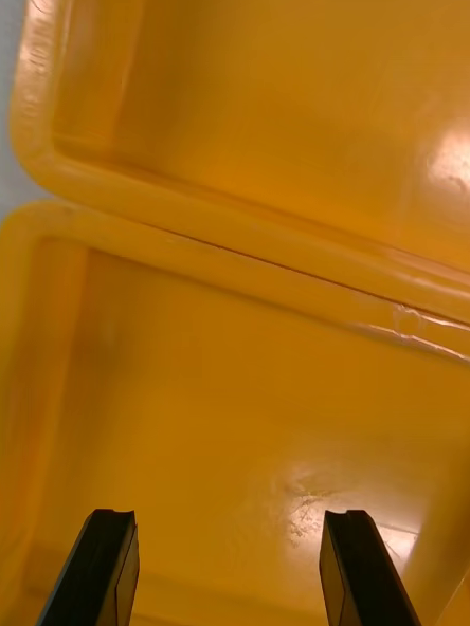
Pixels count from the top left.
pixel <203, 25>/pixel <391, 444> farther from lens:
pixel <391, 444>
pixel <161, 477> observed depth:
10.6 in
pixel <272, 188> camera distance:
8.7 in
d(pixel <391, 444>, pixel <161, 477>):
5.9 in
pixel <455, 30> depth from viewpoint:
7.9 in
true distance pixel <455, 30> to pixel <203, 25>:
4.7 in
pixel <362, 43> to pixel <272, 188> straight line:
3.1 in
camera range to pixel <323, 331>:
9.5 in
